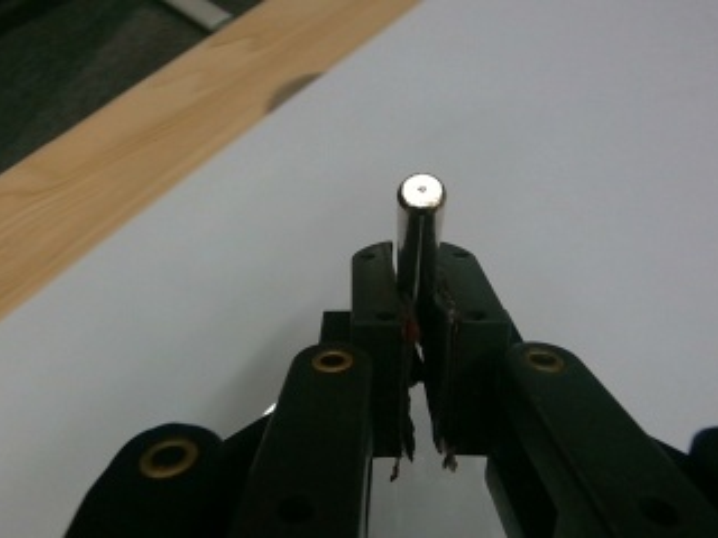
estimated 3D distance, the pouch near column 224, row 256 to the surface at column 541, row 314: not found
